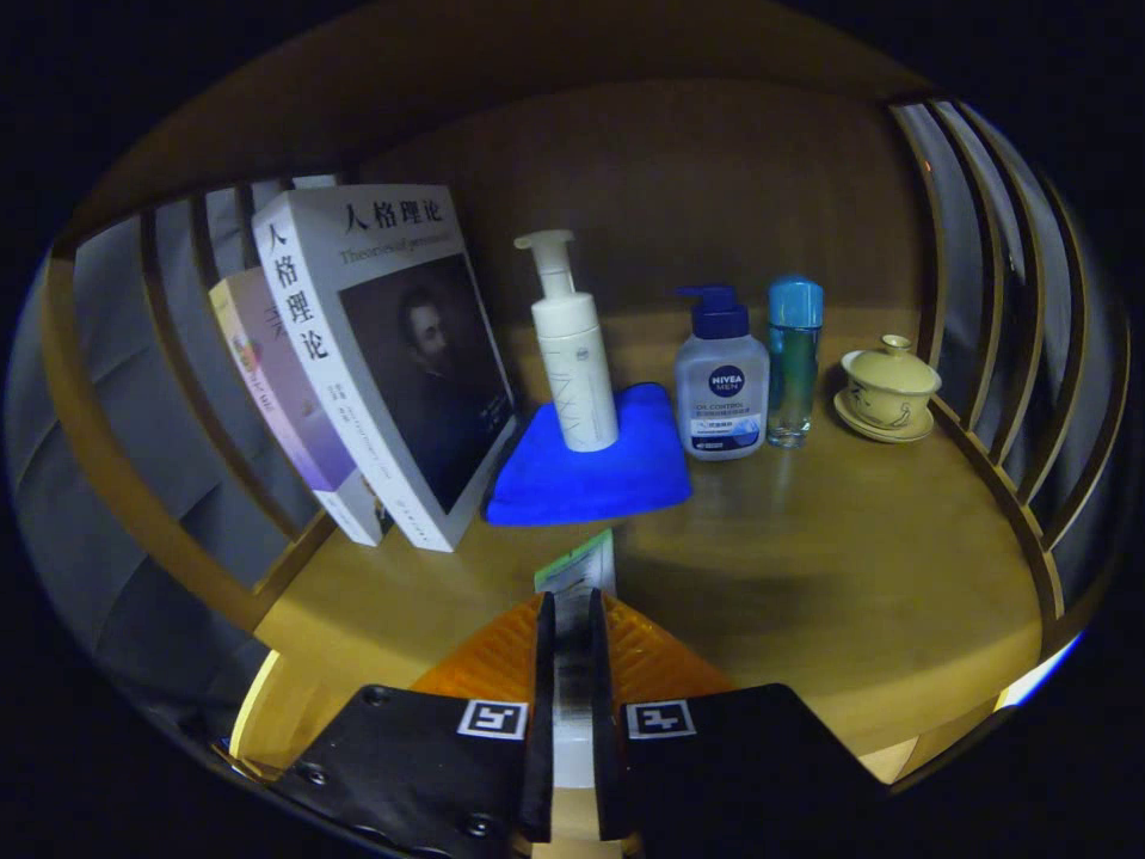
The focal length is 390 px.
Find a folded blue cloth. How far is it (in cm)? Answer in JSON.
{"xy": [588, 471], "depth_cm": 26.1}
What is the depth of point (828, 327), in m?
0.286
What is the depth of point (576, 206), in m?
0.269
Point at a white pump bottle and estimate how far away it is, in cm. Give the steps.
Location: (572, 351)
Endpoints: (538, 348), (601, 333)
Size in the image = sqrt((601 - 538)^2 + (348 - 333)^2) = 65 px
Physical size ≈ 4.3 cm
Distance = focal length * physical size / size in the image = 390 * 4.3 / 65 = 25.8 cm
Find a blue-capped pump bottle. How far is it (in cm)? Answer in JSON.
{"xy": [721, 381], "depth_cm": 23.6}
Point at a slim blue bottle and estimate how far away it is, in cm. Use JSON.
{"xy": [794, 357], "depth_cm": 22.7}
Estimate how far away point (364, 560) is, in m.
0.248
